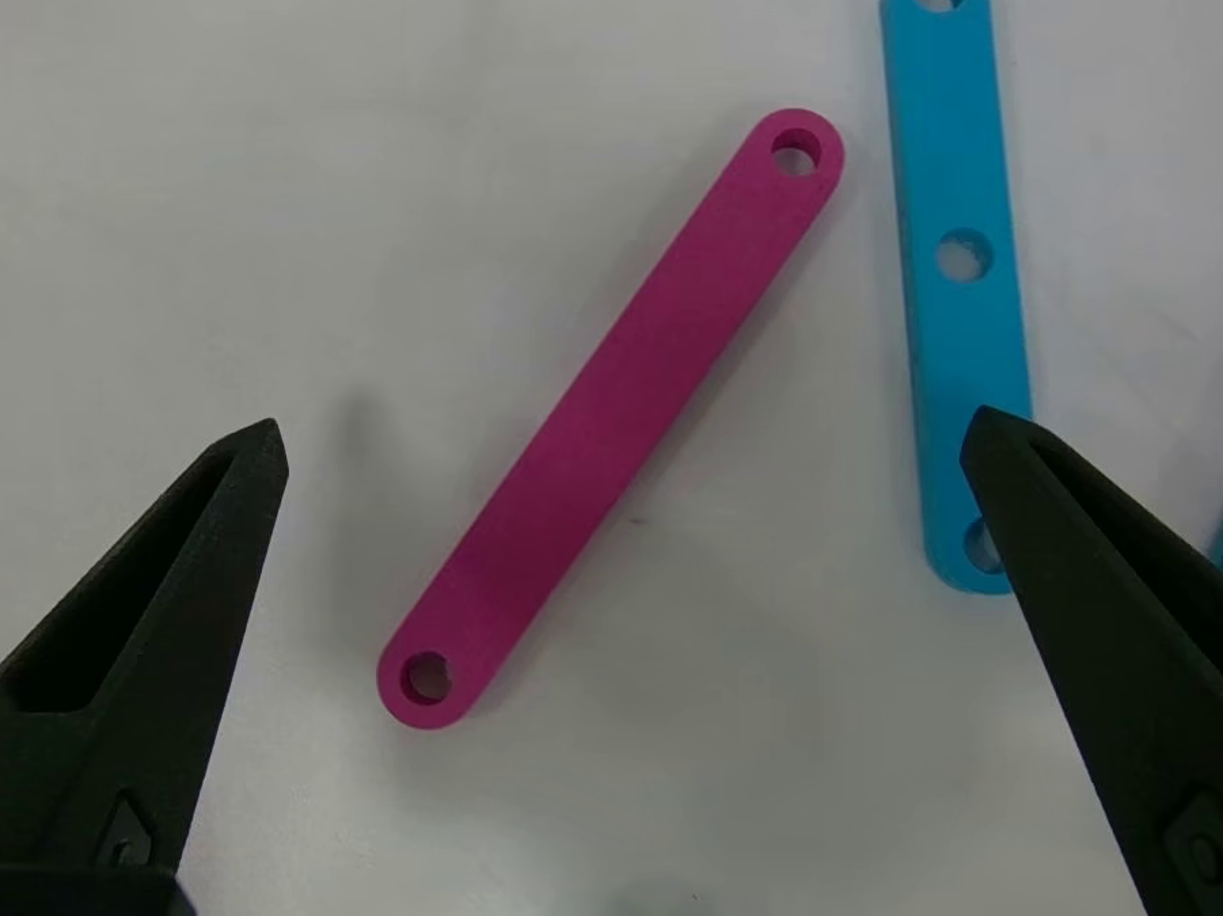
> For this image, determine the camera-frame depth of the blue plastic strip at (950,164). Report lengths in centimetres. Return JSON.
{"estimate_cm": 15.6}
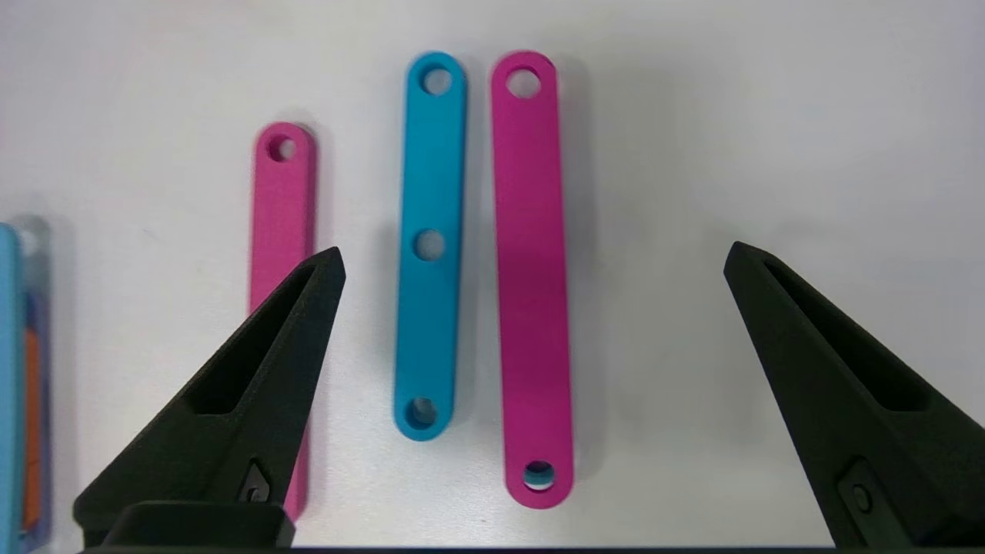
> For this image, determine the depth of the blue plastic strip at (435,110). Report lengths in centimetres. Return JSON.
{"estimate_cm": 15.3}
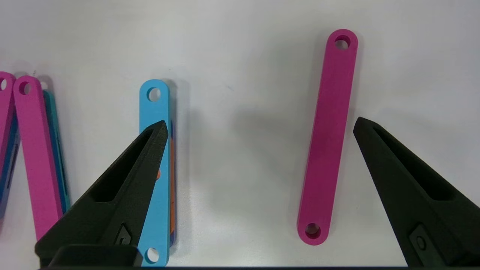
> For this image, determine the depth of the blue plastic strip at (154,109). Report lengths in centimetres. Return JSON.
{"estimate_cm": 15.4}
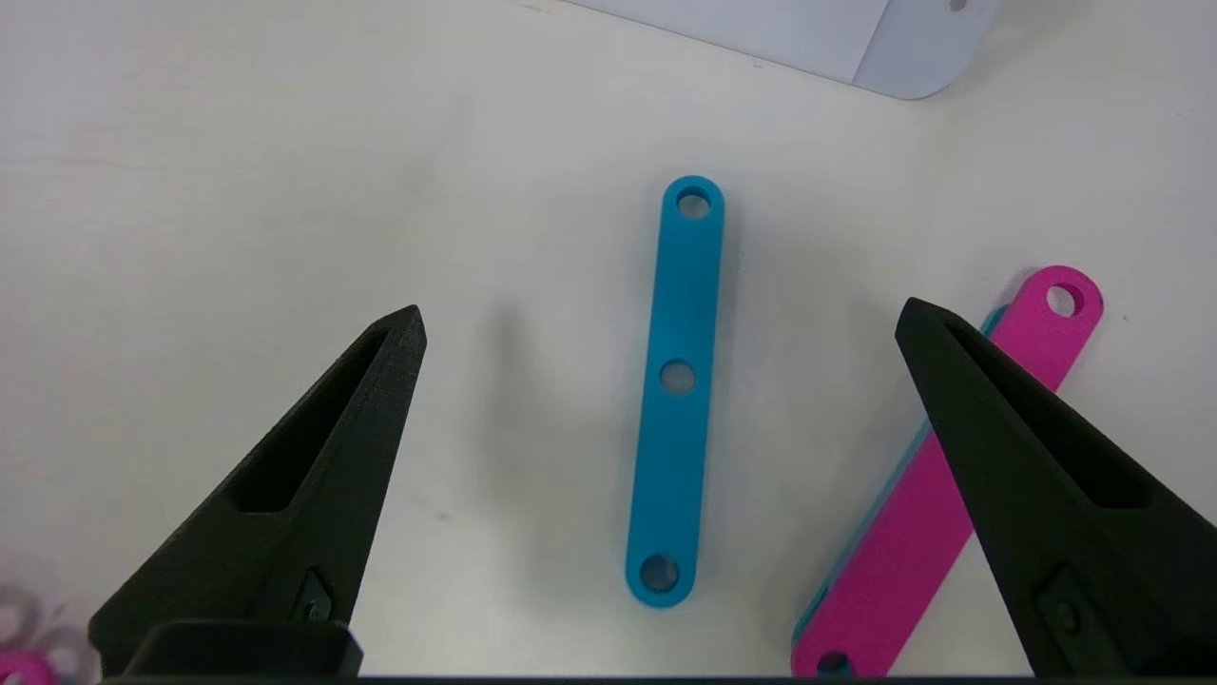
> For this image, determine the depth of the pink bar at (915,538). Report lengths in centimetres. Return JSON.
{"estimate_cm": 15.2}
